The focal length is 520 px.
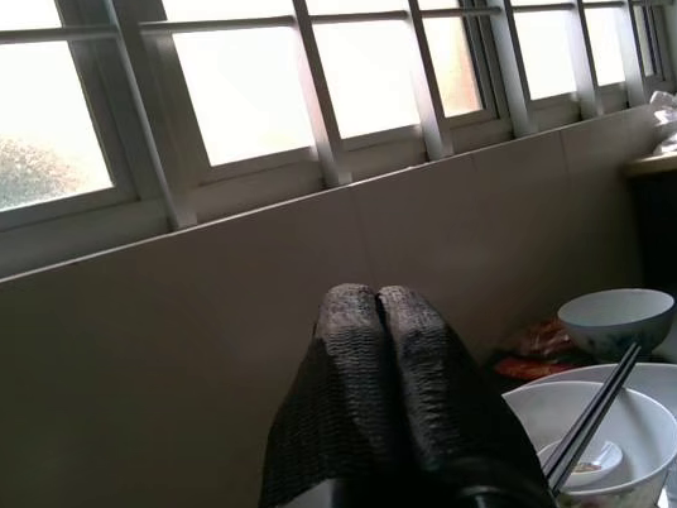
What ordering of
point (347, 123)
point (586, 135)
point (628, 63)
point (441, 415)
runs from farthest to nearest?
point (628, 63), point (586, 135), point (347, 123), point (441, 415)

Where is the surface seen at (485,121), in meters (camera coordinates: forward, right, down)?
(0.781, 0.225, -0.203)

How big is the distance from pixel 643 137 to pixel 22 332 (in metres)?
0.929

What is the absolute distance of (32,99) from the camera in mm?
451

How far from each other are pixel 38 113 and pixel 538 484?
0.513 meters

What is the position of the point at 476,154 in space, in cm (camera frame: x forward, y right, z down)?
(63.6, 17.2, -12.4)

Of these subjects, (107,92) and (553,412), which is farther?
(107,92)

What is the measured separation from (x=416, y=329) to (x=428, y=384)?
0.011 metres

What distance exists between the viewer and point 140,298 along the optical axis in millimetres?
404

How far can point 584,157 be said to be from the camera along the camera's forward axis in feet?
2.529

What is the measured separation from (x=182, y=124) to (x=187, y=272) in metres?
0.173

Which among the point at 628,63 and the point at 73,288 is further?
the point at 628,63

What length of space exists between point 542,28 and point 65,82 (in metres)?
0.754

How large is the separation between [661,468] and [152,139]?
45.6cm

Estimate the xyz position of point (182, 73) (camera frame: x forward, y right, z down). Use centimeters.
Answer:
(51.5, -15.9, -18.3)

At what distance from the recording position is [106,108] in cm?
47.6

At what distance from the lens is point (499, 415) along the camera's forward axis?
2.58 inches

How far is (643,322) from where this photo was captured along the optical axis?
469mm

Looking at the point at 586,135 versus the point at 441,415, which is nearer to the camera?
the point at 441,415

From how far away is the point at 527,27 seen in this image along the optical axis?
84.2cm

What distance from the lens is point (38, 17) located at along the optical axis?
452 mm

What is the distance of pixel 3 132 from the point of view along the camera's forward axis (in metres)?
0.440

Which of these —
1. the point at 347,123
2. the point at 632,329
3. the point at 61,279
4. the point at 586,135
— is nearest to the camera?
the point at 61,279
